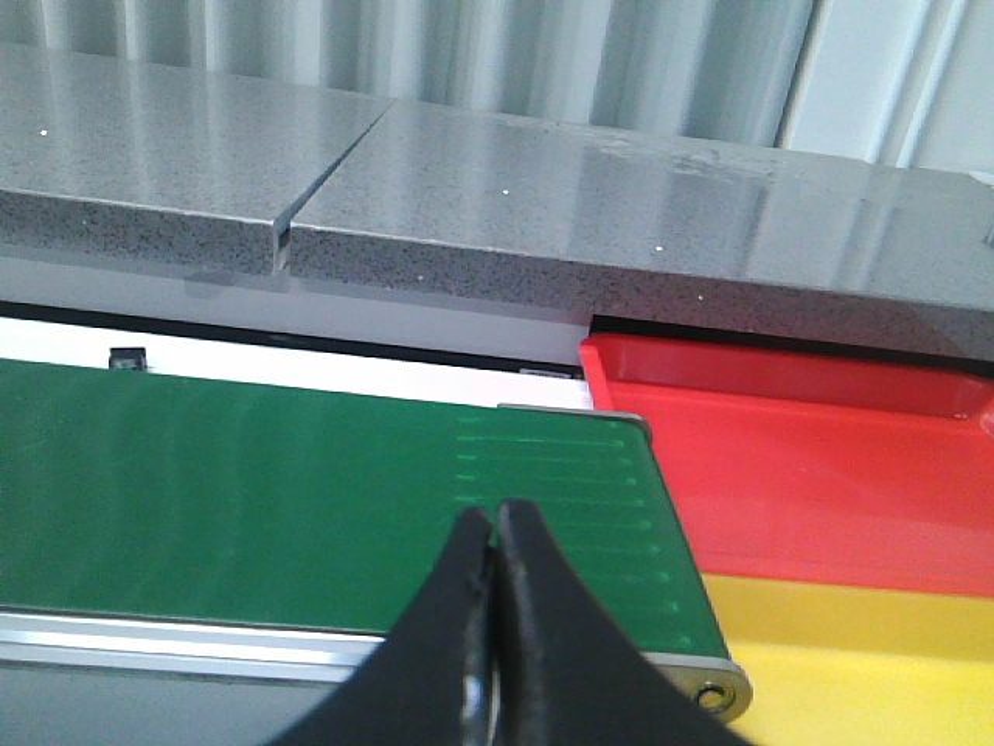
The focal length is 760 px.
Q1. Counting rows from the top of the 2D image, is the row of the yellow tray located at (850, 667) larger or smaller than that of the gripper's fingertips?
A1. Larger

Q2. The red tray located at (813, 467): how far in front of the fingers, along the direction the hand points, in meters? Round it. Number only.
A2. 0.34

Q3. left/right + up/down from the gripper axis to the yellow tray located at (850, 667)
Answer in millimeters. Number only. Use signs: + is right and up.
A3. [155, -179]

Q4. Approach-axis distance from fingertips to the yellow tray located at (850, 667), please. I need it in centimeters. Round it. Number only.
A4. 18

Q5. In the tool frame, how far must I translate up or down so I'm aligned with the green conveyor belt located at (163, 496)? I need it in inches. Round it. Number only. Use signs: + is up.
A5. -3

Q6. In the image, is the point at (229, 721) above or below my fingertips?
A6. Below

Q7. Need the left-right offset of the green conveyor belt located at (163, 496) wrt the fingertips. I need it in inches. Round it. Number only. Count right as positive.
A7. -5

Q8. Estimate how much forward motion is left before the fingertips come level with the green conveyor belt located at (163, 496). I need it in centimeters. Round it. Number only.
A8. 15

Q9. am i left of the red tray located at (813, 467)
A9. Yes

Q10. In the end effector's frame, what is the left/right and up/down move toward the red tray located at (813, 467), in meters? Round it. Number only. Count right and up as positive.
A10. [0.20, -0.17]

